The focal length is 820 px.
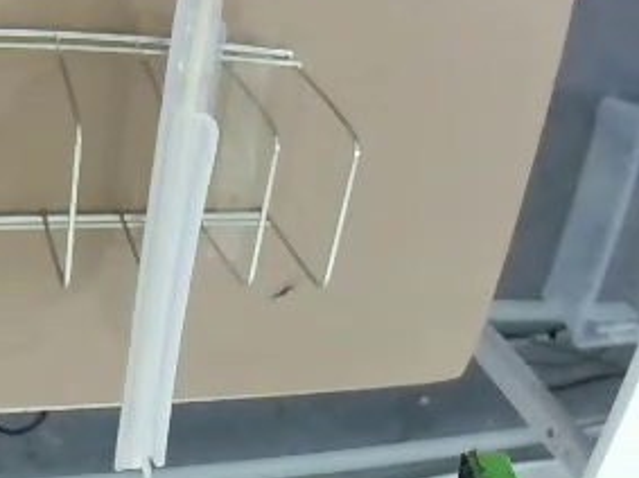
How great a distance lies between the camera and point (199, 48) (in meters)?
0.23

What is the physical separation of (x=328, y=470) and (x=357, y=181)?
149.5 centimetres

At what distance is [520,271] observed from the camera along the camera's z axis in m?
1.76

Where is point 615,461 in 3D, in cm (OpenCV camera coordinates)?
(26.0, 18.8, 66.7)

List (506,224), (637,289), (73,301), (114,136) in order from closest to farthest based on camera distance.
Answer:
1. (114,136)
2. (73,301)
3. (506,224)
4. (637,289)

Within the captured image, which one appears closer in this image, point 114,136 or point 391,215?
point 114,136

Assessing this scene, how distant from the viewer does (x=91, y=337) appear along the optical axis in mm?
422

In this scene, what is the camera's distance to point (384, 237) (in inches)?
18.22

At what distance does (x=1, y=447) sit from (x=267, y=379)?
123.0 cm

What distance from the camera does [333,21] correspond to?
15.43 inches

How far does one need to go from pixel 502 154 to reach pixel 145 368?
0.917 ft

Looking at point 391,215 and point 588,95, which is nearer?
point 391,215

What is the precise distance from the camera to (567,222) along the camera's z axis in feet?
5.69

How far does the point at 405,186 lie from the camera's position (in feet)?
1.48

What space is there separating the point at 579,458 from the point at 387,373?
0.42m

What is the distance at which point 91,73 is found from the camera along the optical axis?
360mm

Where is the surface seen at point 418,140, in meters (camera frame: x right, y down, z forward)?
(0.054, -0.053, 0.441)

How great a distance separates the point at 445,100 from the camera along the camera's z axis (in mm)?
435

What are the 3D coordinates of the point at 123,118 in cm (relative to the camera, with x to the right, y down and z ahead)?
(-9.1, -5.8, 37.6)

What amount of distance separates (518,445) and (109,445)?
104.5cm

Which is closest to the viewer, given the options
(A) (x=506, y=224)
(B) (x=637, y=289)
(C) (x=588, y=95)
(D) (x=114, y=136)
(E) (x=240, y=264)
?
(D) (x=114, y=136)

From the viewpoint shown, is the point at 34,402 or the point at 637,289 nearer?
the point at 34,402

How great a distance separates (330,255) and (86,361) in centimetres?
14.6
